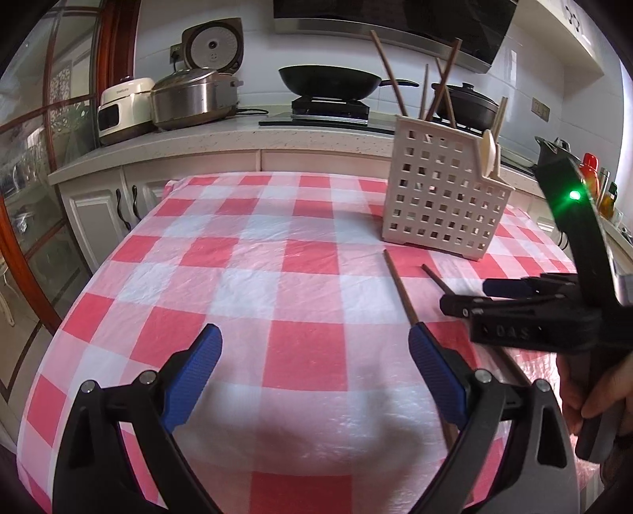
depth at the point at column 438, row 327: 7.3 inches
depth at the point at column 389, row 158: 17.5 inches
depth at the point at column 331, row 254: 10.2 inches
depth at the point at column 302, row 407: 5.2 inches
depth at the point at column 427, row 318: 7.6 inches
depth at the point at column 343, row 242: 11.0 inches
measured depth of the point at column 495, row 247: 11.8 inches
